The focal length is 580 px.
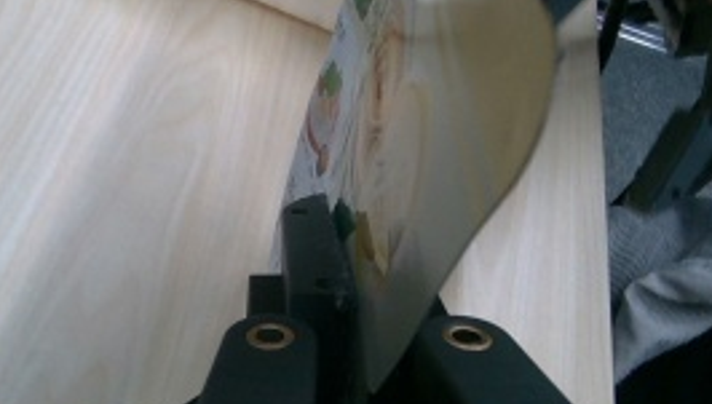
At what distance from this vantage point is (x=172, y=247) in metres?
0.26

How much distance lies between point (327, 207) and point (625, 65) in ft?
4.79

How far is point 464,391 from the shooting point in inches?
2.58

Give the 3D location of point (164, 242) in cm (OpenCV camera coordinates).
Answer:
(-9.0, 1.9, 26.3)

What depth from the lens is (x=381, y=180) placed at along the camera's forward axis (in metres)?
0.09

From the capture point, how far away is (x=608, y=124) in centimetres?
131.7

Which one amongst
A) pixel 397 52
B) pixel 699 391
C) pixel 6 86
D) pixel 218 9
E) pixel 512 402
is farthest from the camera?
pixel 699 391

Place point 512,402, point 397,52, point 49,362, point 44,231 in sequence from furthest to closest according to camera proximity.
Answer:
point 44,231
point 49,362
point 397,52
point 512,402

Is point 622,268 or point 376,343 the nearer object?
point 376,343

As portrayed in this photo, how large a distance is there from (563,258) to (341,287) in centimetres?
26.3

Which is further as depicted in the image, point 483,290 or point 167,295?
point 483,290

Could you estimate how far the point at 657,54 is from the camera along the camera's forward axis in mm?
1468

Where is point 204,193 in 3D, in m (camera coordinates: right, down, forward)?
(-0.075, -0.004, 0.280)

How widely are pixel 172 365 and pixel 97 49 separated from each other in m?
0.17

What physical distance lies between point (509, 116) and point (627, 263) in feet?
1.48

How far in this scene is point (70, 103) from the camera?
27.9 centimetres

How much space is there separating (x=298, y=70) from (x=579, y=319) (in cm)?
19.9

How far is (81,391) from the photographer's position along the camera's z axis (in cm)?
22.5

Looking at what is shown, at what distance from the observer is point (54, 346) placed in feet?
0.75

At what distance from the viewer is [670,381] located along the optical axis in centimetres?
43.9

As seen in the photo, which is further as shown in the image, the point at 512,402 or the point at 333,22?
the point at 333,22

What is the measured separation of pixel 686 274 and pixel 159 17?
0.40 meters

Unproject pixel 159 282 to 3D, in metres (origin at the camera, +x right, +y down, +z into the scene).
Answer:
(-0.089, 0.036, 0.254)
